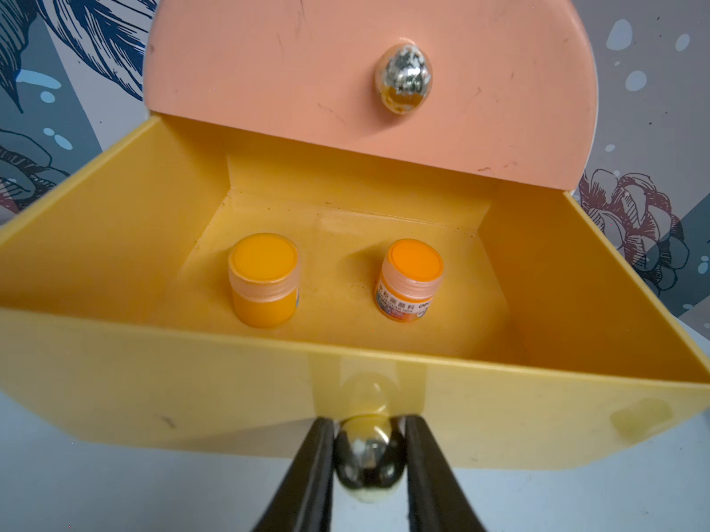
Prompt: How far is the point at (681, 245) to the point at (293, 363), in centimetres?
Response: About 57.9 cm, straight-line.

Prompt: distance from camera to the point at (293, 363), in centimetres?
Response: Somewhere near 8.2 cm.

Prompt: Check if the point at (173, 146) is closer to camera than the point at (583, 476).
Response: yes

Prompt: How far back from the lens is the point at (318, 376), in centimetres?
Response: Roughly 8.6 cm from the viewpoint.

